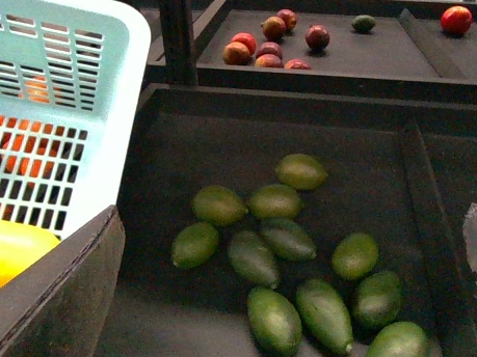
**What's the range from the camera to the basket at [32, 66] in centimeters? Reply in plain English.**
The camera is separated from the basket by 42.2 centimeters.

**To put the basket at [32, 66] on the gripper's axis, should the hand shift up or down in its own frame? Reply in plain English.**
In the gripper frame, pointing straight at the basket at [32, 66] requires the gripper to move down.

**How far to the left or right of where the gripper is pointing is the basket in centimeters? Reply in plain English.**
Seen from the wrist camera, the basket is offset from the fingertips by 23.3 centimeters to the left.

